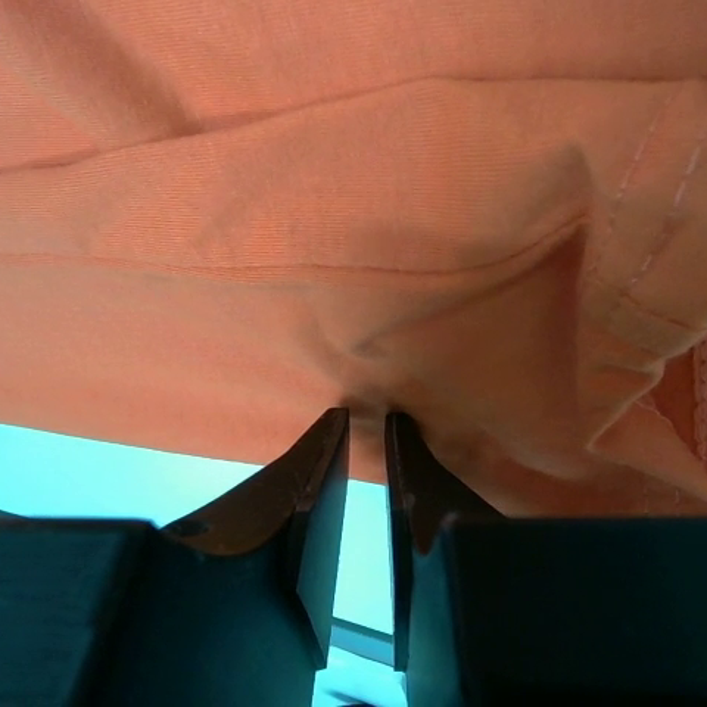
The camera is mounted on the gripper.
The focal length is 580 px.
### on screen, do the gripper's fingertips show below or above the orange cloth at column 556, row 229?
below

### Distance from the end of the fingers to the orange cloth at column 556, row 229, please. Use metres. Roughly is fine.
0.07 metres

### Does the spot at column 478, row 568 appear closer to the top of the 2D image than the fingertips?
no

